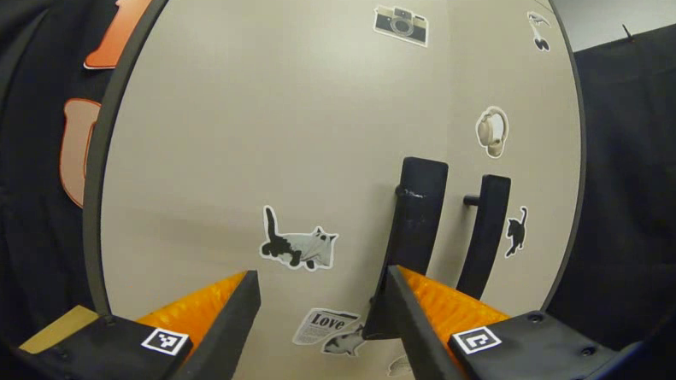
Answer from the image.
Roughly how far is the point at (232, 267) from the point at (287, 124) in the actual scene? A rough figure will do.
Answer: Estimated: 5 inches.
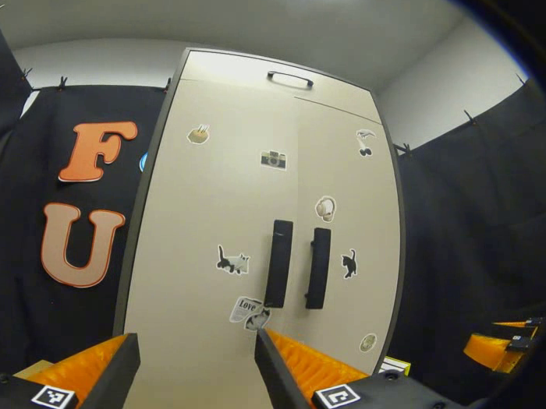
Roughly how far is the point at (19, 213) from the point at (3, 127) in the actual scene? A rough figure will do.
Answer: Estimated: 16 inches.
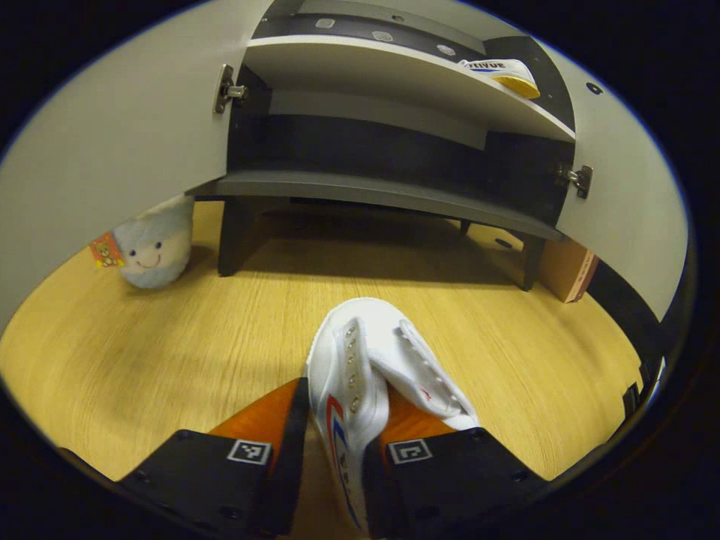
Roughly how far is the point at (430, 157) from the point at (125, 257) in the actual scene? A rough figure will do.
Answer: Estimated: 23 inches.
